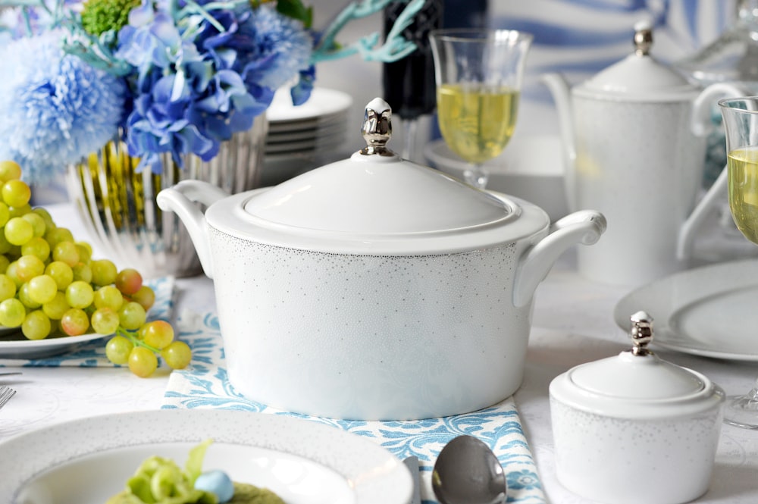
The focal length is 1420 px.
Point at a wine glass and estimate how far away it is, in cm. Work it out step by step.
Pixel: (477, 92)
Endpoints: (474, 186), (480, 29)
Span in pixels = sqrt((480 - 474)**2 + (186 - 29)**2) = 157 px
Real span ~ 14.4 cm
Distance = focal length * real span / span in pixels = 1420 * 14.4 / 157 = 130.2 cm
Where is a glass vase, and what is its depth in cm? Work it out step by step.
Pixel: (139, 210)
Endpoints: (86, 226), (261, 157)
Span in pixels = sqrt((261 - 86)**2 + (226 - 157)**2) = 188 px
Real span ~ 17.2 cm
Distance = focal length * real span / span in pixels = 1420 * 17.2 / 188 = 129.9 cm
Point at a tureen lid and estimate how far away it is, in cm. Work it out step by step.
Pixel: (379, 205)
Endpoints: (215, 205), (546, 214)
Span in pixels = sqrt((546 - 215)**2 + (214 - 205)**2) = 331 px
Real span ~ 23.2 cm
Distance = focal length * real span / span in pixels = 1420 * 23.2 / 331 = 99.5 cm
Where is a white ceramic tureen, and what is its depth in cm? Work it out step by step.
Pixel: (373, 283)
Endpoints: (206, 271), (594, 241)
Span in pixels = sqrt((594 - 206)**2 + (271 - 241)**2) = 389 px
Real span ~ 27.0 cm
Distance = focal length * real span / span in pixels = 1420 * 27.0 / 389 = 98.6 cm
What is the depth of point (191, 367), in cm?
109.0
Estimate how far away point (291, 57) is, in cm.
122.1
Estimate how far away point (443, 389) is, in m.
0.99
